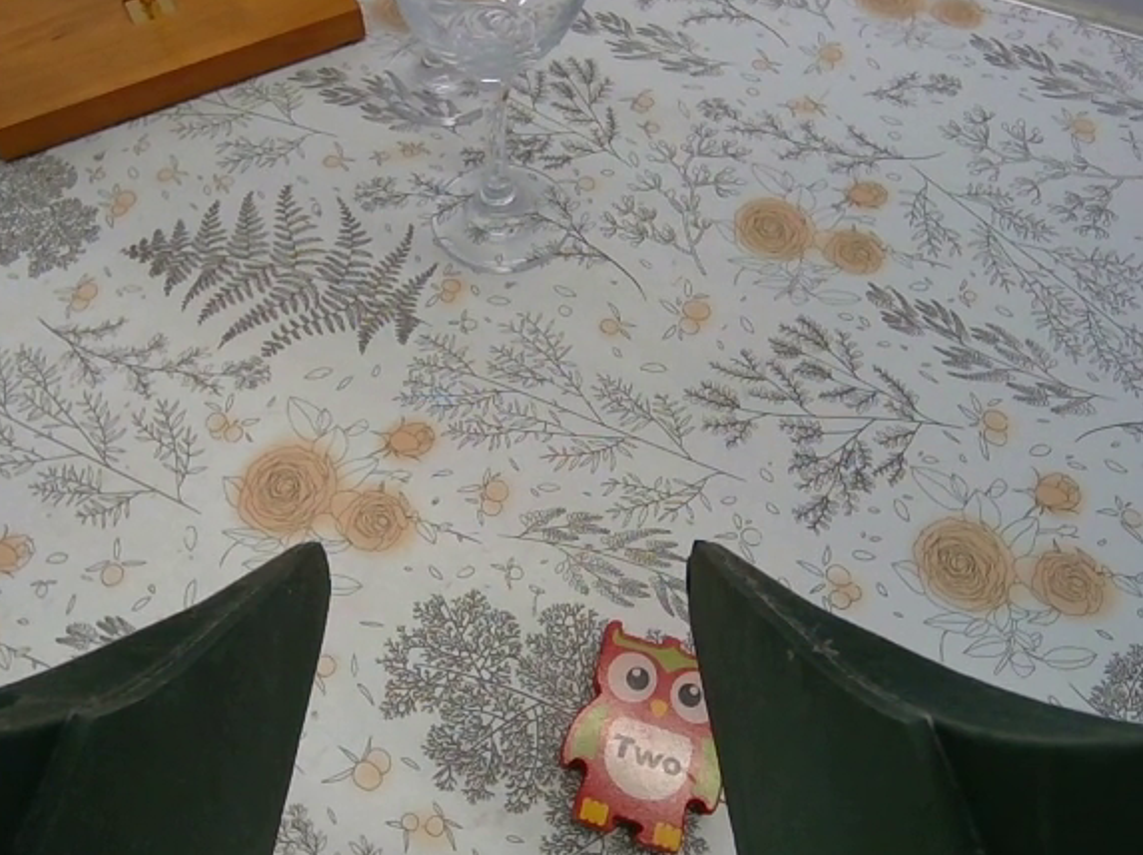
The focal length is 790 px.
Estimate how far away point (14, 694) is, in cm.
7.8
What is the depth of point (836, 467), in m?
0.33
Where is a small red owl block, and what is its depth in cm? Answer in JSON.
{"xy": [639, 740], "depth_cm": 26.9}
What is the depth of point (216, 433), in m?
0.34
